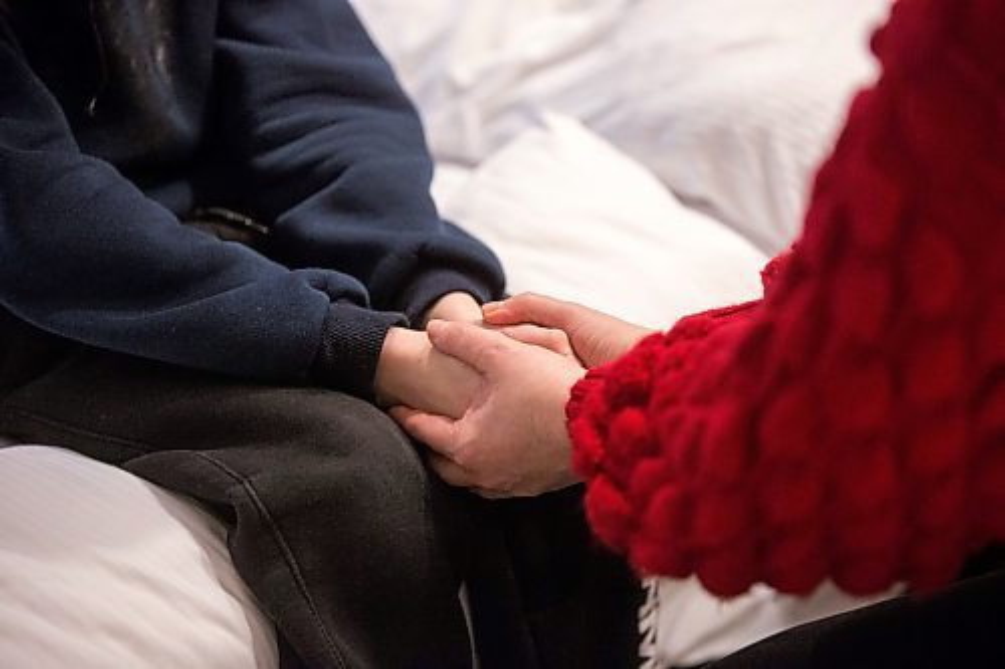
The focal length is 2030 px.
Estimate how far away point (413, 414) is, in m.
1.536
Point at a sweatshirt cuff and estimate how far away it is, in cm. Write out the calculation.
Location: (441, 288)
Edges: (403, 298), (501, 288)
Apparent size = sqrt((501 - 403)^2 + (298 - 288)^2) = 99 px
Real size ≈ 8.0 cm
Depth = focal length * real size / apparent size = 2030 * 8.0 / 99 = 164.0 cm
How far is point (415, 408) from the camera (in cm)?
155.0
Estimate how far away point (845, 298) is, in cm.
115.7
